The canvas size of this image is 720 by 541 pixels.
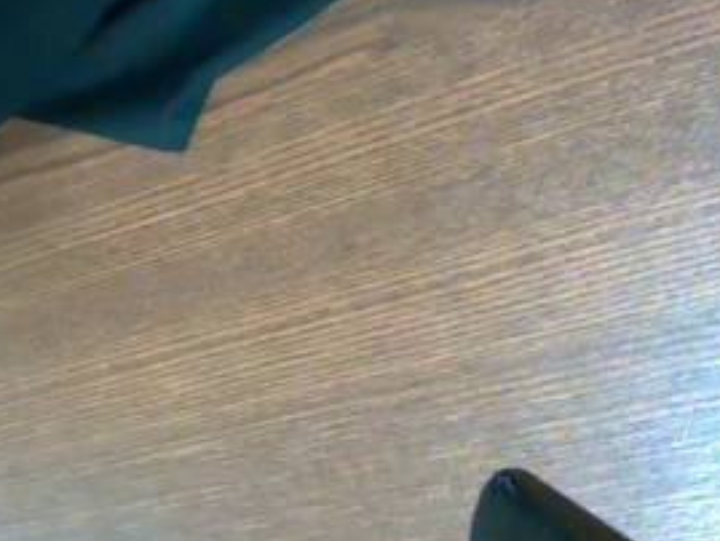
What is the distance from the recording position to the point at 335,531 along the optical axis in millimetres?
287

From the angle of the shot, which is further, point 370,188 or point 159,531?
point 159,531

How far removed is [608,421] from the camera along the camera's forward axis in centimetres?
27.4

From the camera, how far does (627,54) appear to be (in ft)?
0.855

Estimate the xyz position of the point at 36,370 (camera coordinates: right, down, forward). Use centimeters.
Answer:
(-11.2, 3.6, 29.2)

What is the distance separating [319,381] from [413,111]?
3.52 inches

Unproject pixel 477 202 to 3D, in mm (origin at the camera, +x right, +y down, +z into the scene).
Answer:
(34, -21, 270)

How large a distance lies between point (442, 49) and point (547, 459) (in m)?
0.126

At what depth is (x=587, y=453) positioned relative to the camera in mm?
276

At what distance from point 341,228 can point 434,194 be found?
30 mm

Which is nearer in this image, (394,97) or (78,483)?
(394,97)

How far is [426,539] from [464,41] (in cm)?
15.3

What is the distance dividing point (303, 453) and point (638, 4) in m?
0.167

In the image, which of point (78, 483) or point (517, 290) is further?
point (78, 483)

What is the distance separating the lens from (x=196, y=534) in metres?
0.292

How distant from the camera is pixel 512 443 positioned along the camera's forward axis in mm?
278

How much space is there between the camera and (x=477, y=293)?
10.75 inches

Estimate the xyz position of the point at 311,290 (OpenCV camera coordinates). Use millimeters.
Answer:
(-16, 6, 278)

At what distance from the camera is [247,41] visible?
0.268 meters

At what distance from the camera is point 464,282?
0.896 feet
